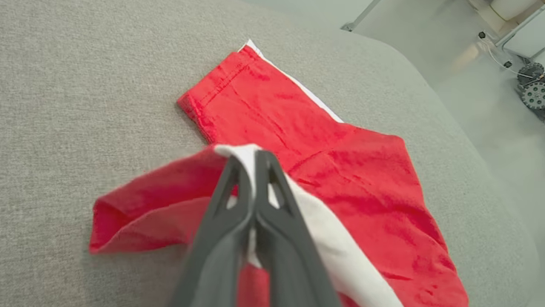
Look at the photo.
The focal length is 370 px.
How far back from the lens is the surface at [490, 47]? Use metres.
The depth is 3.211 m.

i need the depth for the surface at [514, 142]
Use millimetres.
Roughly 2238 mm from the viewpoint.

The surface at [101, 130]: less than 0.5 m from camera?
Yes

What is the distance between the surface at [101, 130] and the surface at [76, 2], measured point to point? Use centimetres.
Approximately 12.7 cm.

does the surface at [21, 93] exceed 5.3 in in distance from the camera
Yes

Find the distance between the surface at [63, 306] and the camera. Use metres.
0.172 m from the camera.

